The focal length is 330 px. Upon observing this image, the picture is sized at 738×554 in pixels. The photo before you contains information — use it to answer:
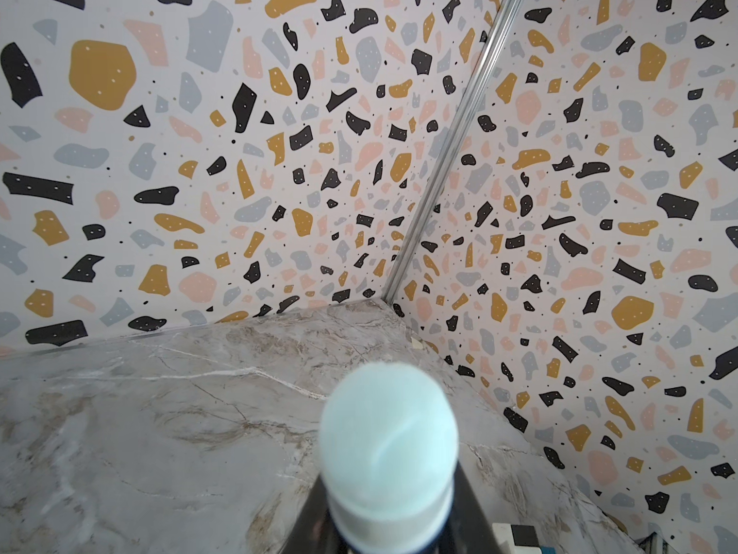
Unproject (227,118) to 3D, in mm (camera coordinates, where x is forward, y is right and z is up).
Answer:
(475, -192, 202)

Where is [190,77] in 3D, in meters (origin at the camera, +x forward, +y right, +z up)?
(0.429, -0.216, 0.228)

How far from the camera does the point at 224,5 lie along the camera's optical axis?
1.356 feet

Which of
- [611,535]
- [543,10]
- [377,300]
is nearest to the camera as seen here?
[611,535]

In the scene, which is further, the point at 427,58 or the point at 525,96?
the point at 525,96

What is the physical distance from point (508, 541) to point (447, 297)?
0.554 meters

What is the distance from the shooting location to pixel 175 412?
1.456 feet

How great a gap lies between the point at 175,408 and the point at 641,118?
860 mm

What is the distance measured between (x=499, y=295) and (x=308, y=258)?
438mm

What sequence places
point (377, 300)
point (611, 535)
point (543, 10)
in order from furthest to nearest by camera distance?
1. point (377, 300)
2. point (543, 10)
3. point (611, 535)

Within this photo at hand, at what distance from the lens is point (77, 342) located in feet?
1.650

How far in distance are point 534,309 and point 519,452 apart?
274 millimetres

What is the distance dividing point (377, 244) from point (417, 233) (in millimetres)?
121

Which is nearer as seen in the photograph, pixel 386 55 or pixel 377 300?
pixel 386 55

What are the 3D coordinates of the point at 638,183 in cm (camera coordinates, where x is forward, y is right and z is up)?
(55.6, 48.9, 15.7)

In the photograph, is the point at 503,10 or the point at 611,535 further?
the point at 503,10

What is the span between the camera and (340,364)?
24.60 inches

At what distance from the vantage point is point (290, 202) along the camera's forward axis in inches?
23.72

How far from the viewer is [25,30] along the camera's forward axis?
338mm

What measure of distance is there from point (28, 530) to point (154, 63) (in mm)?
452

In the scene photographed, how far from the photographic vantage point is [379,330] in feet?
2.516

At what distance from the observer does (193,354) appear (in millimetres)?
531

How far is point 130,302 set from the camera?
523mm
